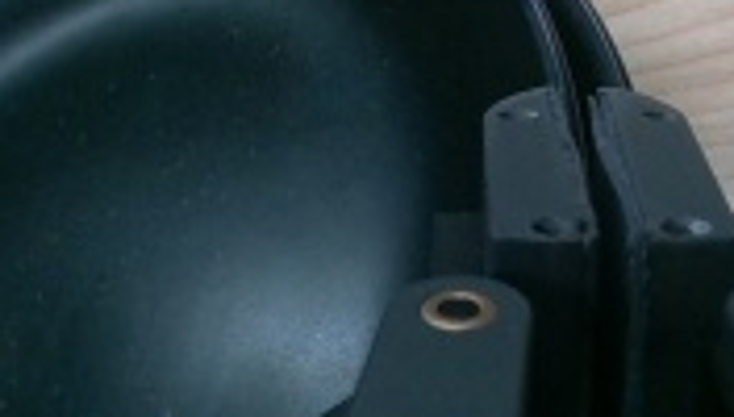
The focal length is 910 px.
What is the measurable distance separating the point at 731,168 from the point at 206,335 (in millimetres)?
100

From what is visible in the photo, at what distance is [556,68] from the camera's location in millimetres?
112

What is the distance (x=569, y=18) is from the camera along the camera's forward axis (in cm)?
12.9

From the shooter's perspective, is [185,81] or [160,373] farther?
[185,81]

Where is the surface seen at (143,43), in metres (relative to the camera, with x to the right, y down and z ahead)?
(-0.049, -0.037, 0.210)

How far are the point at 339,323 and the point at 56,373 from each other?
62 mm

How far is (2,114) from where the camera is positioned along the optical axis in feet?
0.73

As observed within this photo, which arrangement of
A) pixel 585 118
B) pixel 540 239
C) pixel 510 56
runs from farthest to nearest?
pixel 510 56 > pixel 585 118 > pixel 540 239

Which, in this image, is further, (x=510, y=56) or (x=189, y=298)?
(x=189, y=298)

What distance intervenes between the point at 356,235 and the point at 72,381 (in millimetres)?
62

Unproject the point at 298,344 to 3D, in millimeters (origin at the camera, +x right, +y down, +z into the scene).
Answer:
(-11, 23, 162)

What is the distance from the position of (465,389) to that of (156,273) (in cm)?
13.1

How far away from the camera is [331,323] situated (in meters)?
0.16

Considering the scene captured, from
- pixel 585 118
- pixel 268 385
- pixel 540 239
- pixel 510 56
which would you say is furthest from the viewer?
pixel 268 385

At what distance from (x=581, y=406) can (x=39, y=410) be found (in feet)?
0.43

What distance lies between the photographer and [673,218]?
0.246 ft

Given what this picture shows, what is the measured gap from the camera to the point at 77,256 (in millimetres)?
197

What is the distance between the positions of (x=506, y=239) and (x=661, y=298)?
0.045ft

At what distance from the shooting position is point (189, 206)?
18.7 centimetres

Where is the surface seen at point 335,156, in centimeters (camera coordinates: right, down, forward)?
(-0.5, -1.0, 17.2)

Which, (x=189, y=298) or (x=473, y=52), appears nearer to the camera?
(x=473, y=52)

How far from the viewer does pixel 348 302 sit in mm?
159

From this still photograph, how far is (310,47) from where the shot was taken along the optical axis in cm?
18.4
